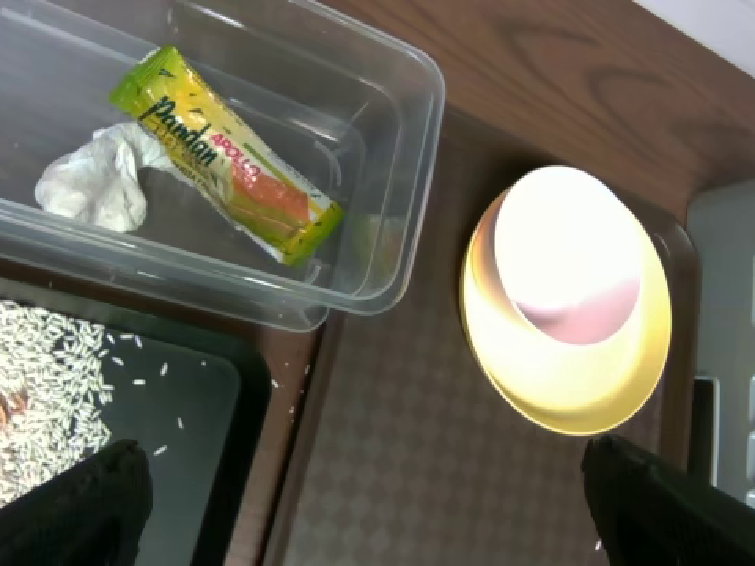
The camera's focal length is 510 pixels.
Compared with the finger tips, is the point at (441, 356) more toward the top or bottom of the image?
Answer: The point at (441, 356) is closer to the top edge than the finger tips.
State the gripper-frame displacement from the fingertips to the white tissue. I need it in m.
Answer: Travel 0.134m to the left, 0.004m up and 0.170m forward.
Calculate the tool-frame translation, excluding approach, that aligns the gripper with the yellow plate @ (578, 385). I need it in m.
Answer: Aligning the claw with the yellow plate @ (578, 385) in the gripper frame takes 0.156m to the right and 0.159m down.
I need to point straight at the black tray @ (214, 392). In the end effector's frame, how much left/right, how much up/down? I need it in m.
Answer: In the gripper's own frame, pointing the fingers straight at the black tray @ (214, 392) calls for a shift of 0.084m to the left and 0.109m down.
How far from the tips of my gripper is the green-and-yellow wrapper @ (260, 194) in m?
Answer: Around 0.227m to the green-and-yellow wrapper.
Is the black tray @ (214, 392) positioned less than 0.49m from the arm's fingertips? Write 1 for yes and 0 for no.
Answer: 1
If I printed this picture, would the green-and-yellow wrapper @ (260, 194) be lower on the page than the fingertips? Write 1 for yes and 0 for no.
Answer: 0.
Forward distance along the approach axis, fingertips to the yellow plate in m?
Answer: Approximately 0.232m.
